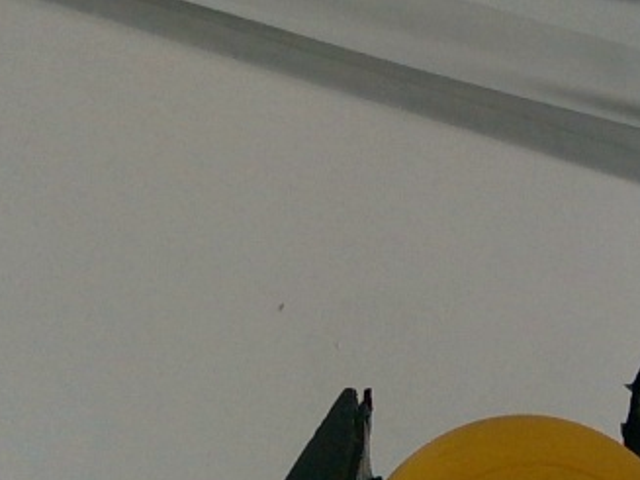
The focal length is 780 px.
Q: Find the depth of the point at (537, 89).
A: 81.6 cm
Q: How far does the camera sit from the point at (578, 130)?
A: 83.7 cm
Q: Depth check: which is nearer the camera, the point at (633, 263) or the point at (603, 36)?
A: the point at (603, 36)
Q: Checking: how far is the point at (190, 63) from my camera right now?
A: 87.6 cm
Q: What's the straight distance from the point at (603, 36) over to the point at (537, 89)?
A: 13.8 cm
